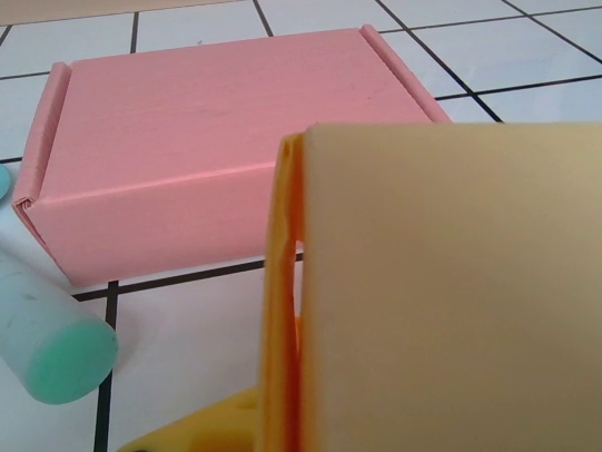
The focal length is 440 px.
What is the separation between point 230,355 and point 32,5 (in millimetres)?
391

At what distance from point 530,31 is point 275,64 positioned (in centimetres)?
22.8

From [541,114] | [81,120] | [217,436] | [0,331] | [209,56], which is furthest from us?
[541,114]

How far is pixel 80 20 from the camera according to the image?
36.0cm

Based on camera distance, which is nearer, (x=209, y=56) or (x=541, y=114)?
(x=209, y=56)

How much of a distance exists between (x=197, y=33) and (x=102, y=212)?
0.235 meters

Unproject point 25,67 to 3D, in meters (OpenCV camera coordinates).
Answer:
(-0.190, -0.109, 0.302)

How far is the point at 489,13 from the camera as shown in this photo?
35.1 cm

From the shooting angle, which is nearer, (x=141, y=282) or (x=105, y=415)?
(x=105, y=415)

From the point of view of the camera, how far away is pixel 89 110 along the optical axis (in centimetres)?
17.7

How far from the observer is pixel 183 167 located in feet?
0.491

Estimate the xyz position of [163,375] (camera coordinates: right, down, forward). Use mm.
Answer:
(-44, 48, 139)

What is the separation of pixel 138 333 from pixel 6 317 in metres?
0.042

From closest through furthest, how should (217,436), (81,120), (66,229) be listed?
1. (217,436)
2. (66,229)
3. (81,120)

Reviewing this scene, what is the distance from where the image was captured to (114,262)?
16.1cm

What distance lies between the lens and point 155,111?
0.572 ft

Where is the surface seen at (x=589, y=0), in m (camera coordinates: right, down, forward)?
(0.235, -0.184, 0.365)

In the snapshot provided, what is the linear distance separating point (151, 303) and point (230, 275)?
30 millimetres

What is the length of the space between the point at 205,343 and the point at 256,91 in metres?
0.103

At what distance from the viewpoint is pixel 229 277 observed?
0.167m

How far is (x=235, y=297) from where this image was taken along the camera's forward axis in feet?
0.527

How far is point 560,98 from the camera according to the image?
0.256m

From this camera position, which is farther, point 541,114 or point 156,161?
point 541,114
